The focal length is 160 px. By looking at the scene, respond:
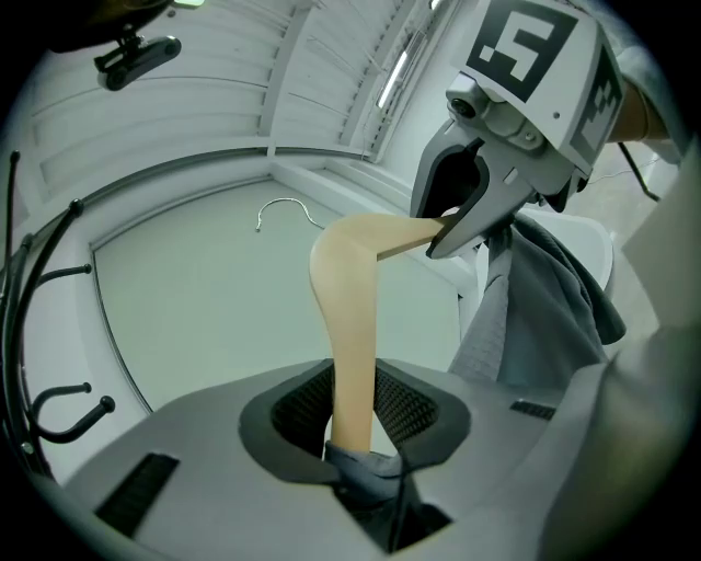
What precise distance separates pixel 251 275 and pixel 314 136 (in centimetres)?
242.9

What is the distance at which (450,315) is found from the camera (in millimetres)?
1046

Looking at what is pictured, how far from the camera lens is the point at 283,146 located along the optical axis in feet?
4.829

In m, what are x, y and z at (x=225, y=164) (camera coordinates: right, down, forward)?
(-0.995, -0.901, 0.966)

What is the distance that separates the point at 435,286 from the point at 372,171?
2432 millimetres

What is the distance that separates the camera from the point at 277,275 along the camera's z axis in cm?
75.8

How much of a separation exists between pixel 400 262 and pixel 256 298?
99.2 centimetres

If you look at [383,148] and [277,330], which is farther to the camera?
[383,148]

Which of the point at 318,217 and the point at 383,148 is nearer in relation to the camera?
the point at 318,217

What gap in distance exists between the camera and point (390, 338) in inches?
29.79

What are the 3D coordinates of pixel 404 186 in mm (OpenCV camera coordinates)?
(941, -1589, 2578)

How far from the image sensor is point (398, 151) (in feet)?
11.118

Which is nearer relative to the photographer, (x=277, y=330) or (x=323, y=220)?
(x=277, y=330)

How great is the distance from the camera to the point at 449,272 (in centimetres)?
126.9

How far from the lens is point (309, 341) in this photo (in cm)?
61.3

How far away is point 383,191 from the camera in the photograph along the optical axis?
207.7 cm

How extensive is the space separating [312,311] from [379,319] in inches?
13.17
